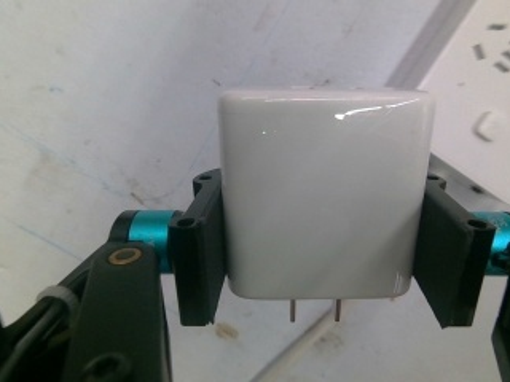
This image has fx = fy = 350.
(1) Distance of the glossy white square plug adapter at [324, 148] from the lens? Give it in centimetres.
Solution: About 8.3 centimetres.
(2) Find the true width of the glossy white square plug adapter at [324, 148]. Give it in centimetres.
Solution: About 5.0 centimetres.
